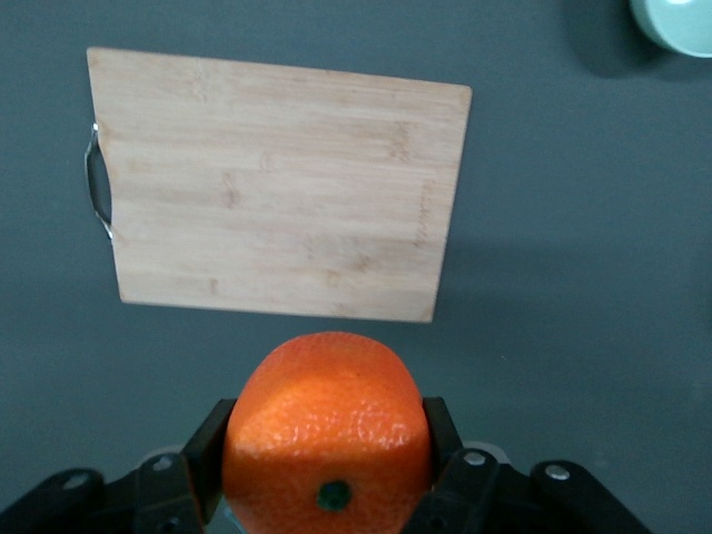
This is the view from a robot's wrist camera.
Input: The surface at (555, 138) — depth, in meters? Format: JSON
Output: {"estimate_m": 0.413}
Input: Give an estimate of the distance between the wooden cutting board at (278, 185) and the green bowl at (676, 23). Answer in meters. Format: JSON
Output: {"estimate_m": 0.370}
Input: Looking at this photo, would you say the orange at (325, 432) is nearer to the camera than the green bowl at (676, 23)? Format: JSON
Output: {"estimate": true}
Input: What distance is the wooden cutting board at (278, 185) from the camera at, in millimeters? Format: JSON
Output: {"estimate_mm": 408}
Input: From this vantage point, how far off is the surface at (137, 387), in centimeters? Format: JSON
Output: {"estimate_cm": 50.3}
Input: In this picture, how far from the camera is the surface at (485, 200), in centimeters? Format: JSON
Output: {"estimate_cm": 43.4}
